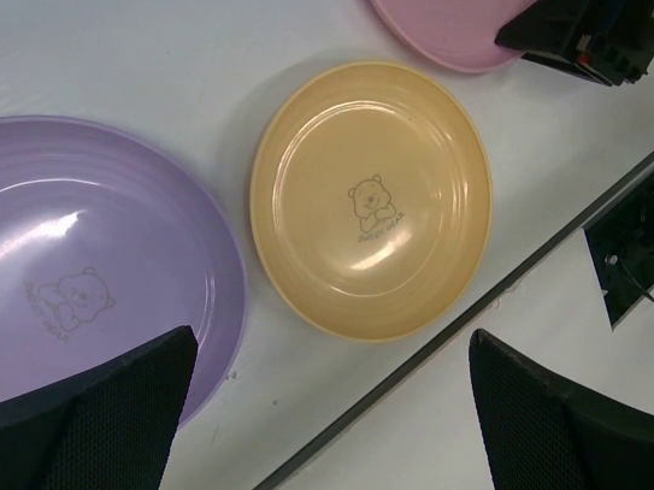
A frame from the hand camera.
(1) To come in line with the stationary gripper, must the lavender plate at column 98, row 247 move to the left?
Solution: No
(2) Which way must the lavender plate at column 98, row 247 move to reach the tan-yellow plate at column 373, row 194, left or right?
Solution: Right
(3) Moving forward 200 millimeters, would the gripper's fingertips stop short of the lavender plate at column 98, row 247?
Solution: No
